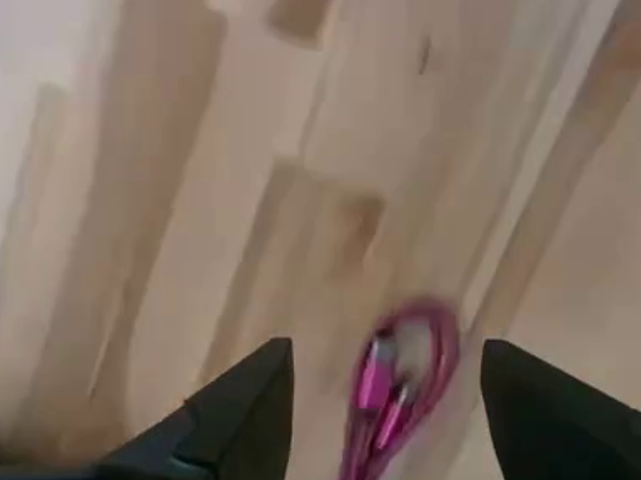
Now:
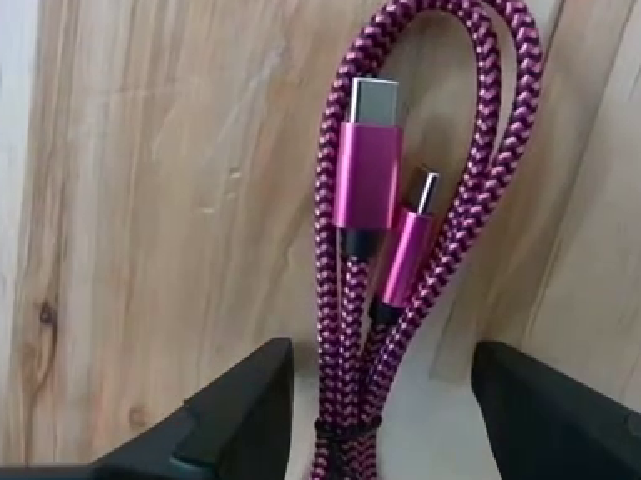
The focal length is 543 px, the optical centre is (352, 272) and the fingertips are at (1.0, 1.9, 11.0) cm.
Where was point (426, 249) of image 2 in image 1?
[403, 420]
